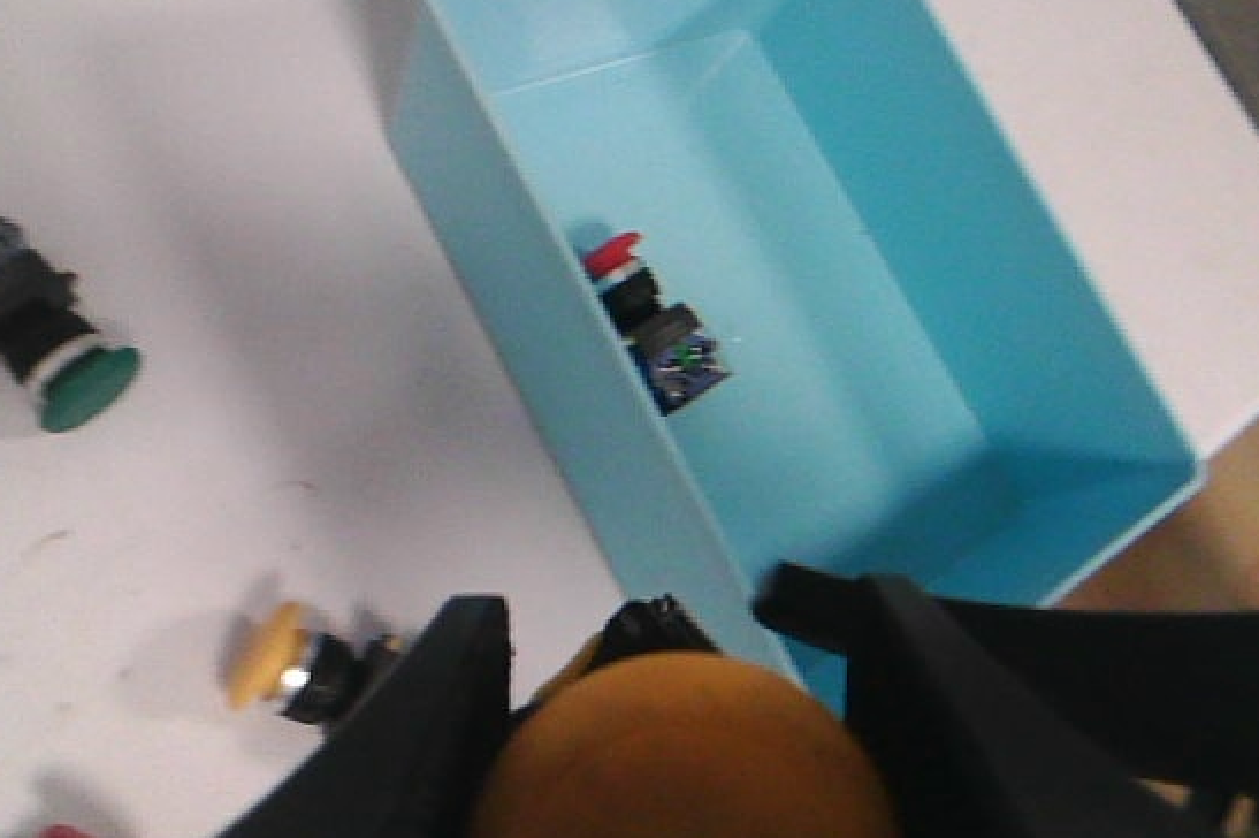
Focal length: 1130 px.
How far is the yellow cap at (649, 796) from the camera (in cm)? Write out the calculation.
True size ≈ 3.3 cm
Edges: (479, 796), (889, 796)
Apparent size = 889 - 479 = 410 px
Depth = focal length * true size / apparent size = 1130 * 3.3 / 410 = 9.1 cm
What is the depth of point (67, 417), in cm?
38.7
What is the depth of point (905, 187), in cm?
57.7
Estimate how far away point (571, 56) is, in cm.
53.9
